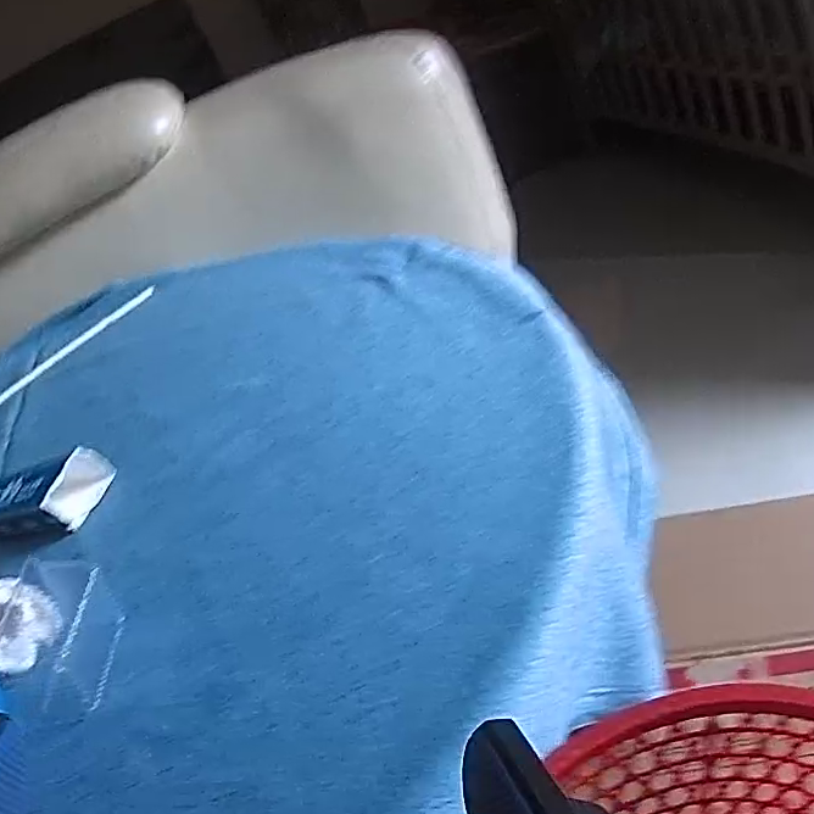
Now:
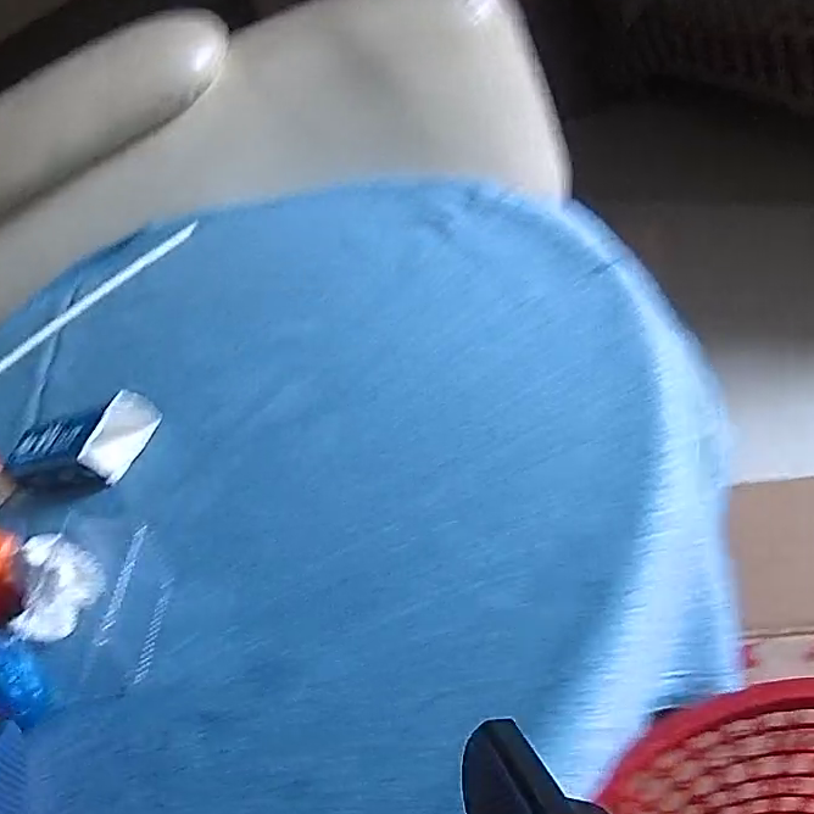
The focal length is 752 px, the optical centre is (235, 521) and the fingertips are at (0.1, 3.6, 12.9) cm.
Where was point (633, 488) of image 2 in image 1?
[551, 516]
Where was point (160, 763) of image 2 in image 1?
[113, 780]
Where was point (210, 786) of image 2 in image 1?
[159, 798]
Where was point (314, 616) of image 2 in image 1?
[254, 644]
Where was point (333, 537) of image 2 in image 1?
[274, 573]
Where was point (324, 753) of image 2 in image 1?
[262, 765]
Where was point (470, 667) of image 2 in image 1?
[396, 683]
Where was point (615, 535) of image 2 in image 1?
[533, 560]
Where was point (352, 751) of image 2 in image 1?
[288, 761]
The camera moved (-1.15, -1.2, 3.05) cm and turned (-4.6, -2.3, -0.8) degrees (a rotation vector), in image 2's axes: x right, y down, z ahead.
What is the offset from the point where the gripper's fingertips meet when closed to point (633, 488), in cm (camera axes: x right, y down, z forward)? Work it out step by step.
Match in image 1: (551, 516)
Lens distortion: too large to triangulate
Depth ≈ 29.4 cm
Right of the camera ≈ 17.3 cm
Down from the camera ≈ -1.5 cm
From the fingertips = (right, down, depth) − fingertips = (17.3, -1.5, 29.4) − (0.1, 3.6, 12.9) = (17.2, -5.1, 16.5) cm
Between the fingers? no
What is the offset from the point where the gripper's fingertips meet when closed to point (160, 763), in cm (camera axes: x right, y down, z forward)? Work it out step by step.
Match in image 1: (113, 780)
Lens distortion: too large to triangulate
Depth ≈ 31.0 cm
Right of the camera ≈ -3.2 cm
Down from the camera ≈ 10.4 cm
From the fingertips = (right, down, depth) − fingertips = (-3.2, 10.4, 31.0) − (0.1, 3.6, 12.9) = (-3.3, 6.8, 18.1) cm
Between the fingers? no
